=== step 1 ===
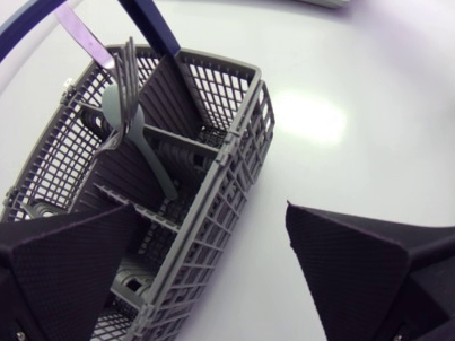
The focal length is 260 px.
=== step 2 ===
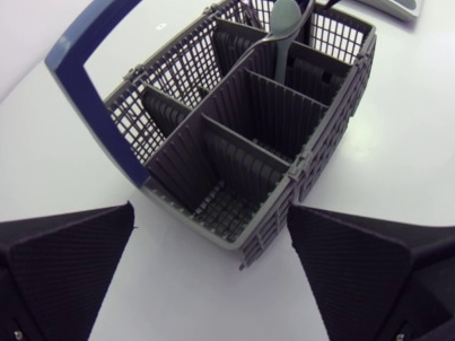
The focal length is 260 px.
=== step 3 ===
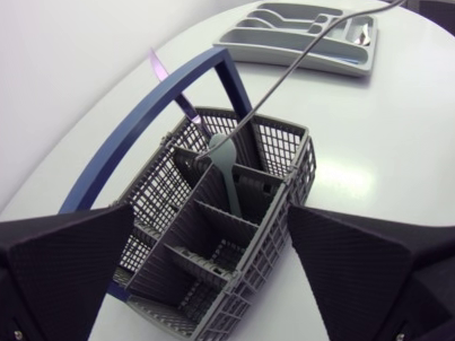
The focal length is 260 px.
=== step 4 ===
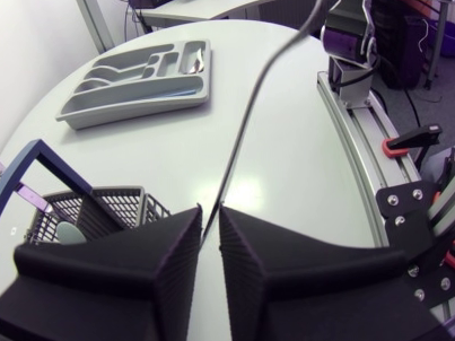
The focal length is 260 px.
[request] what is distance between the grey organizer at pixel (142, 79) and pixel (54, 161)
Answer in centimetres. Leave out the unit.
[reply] 37.8
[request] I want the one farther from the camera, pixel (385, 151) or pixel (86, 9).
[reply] pixel (86, 9)
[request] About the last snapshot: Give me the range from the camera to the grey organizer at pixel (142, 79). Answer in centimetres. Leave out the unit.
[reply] 51.8
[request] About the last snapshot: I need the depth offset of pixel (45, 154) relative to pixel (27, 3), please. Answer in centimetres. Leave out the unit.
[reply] -40.7
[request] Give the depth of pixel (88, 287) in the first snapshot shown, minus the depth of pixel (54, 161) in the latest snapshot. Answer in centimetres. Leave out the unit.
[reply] -13.1
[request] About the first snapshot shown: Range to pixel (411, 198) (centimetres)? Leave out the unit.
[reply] 21.3
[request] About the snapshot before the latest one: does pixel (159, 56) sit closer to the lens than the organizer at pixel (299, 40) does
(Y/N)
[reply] N
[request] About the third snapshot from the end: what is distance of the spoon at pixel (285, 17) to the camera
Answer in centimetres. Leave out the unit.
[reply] 16.3
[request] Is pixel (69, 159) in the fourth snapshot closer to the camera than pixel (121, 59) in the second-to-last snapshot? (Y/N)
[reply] Y
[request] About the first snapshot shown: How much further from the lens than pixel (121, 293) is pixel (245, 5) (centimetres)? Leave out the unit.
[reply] 22.5
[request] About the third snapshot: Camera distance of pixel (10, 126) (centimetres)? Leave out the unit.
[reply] 47.4
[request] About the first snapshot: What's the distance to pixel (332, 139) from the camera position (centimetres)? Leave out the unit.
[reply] 25.1
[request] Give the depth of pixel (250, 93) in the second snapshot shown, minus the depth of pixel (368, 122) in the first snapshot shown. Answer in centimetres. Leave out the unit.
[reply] -5.4
